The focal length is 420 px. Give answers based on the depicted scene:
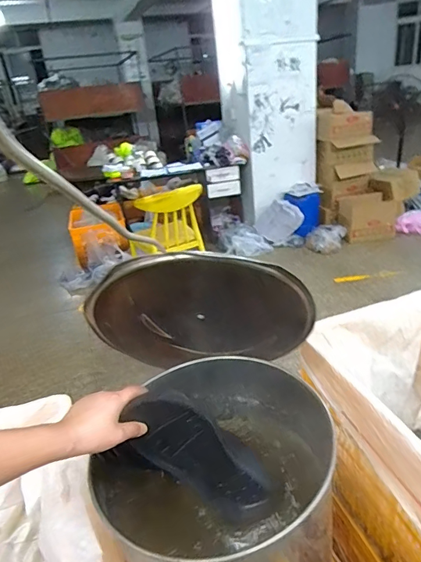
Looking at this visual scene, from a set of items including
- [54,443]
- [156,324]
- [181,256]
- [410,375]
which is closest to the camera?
[54,443]

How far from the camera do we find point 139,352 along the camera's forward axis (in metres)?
0.816

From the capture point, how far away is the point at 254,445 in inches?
29.77

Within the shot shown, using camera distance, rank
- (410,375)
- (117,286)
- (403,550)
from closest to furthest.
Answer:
(117,286)
(403,550)
(410,375)

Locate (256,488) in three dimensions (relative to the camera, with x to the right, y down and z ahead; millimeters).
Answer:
(74, 333, 662)

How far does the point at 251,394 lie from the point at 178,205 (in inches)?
84.99

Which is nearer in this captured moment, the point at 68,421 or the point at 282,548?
the point at 68,421

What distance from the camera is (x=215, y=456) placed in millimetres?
624

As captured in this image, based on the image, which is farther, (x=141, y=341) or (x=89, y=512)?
(x=141, y=341)

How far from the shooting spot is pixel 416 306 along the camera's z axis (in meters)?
1.142

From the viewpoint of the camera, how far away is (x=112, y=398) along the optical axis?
53.2cm

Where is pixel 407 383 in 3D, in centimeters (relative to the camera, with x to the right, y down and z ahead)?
(55.1, 28.7, 115.4)

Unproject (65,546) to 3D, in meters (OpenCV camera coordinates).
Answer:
(-0.217, 0.398, 0.621)

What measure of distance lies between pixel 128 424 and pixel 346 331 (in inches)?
28.72

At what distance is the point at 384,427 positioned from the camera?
78.1cm

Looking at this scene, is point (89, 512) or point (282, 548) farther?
point (282, 548)

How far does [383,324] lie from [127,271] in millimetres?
803

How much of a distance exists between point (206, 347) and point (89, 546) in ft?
1.212

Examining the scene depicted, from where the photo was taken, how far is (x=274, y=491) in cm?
66.3

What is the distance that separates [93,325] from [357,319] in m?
0.708

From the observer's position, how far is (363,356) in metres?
1.114

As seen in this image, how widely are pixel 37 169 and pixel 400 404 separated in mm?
1213

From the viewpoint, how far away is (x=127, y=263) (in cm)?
58.0
